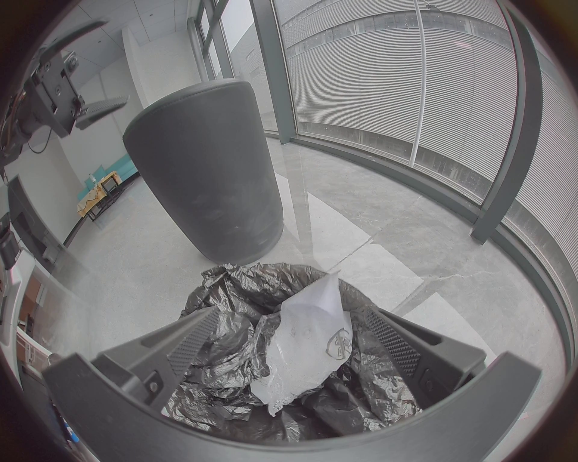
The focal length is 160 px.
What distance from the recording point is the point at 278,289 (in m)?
0.16

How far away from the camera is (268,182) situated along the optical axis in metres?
0.38

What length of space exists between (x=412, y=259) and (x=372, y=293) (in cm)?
17.1

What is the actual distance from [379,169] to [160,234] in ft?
4.02

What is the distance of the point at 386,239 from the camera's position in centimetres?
44.6

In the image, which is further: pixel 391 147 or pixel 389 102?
pixel 391 147

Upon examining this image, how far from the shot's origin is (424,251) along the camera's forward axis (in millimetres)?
386

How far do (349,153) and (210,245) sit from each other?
0.90 meters

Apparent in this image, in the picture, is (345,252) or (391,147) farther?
(391,147)

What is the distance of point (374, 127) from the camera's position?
2.243ft

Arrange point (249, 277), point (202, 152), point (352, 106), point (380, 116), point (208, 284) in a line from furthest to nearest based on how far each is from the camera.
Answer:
point (352, 106) → point (380, 116) → point (202, 152) → point (249, 277) → point (208, 284)

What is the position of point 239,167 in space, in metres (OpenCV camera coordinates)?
(-0.097, -0.125, 0.284)

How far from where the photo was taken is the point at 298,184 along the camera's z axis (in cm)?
76.1

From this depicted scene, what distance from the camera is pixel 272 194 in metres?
0.41

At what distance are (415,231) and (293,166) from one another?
75.6 centimetres

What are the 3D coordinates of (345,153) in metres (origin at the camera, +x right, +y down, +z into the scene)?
(0.350, -0.483, 0.879)

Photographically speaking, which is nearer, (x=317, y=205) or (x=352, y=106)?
(x=317, y=205)

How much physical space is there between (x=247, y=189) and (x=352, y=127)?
2.846 feet

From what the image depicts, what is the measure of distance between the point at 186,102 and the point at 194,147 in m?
0.07

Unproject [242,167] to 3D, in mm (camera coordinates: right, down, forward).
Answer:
(-93, -126, 288)

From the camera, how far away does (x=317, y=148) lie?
1.07m

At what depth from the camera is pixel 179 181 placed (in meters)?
0.24

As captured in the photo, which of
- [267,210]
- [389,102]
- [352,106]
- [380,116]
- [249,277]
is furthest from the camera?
[352,106]
